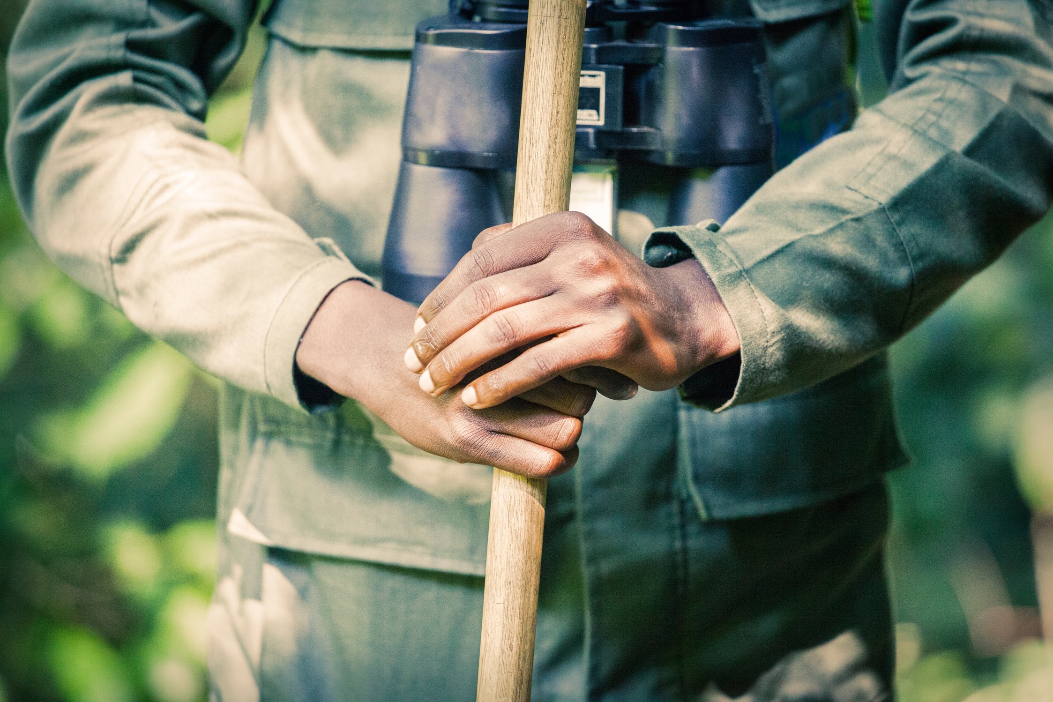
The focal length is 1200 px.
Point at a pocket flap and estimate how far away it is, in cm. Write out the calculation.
Position in the image: (356, 491)
Edges: (234, 456), (487, 529)
Size in pixels = √((487 − 234)² + (529 − 456)²) = 263 px
Physical size ≈ 14.8 cm
Depth = focal length × physical size ÷ size in pixels = 1200 × 14.8 ÷ 263 = 67.5 cm
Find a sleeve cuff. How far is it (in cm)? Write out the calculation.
Position in the image: (738, 304)
Edges: (692, 226), (747, 401)
Size in pixels = √((747 − 692)² + (401 − 226)²) = 183 px
Physical size ≈ 8.7 cm
Depth = focal length × physical size ÷ size in pixels = 1200 × 8.7 ÷ 183 = 57.0 cm
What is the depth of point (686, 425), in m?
0.659
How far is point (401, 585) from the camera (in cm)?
67.2
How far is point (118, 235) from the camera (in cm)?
64.3
